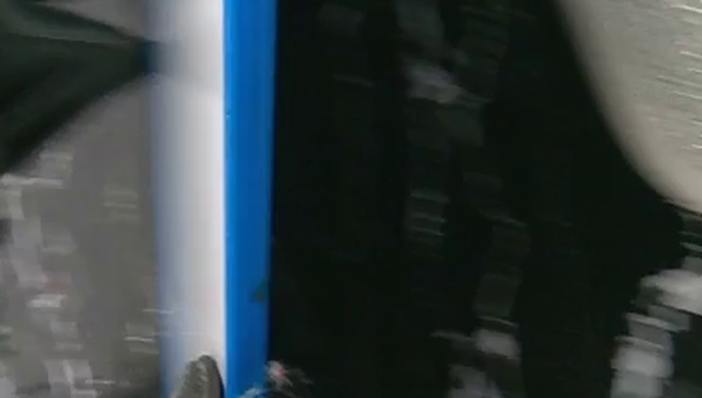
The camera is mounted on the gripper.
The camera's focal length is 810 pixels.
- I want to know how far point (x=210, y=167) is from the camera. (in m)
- 0.286 metres
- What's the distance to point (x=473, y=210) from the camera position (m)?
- 0.204 metres
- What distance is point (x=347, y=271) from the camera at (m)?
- 0.244 metres
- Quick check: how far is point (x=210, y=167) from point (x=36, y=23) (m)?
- 0.076 metres
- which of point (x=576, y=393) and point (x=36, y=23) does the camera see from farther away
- point (x=36, y=23)
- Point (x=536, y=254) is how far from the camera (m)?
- 0.192 metres
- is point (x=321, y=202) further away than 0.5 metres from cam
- nope
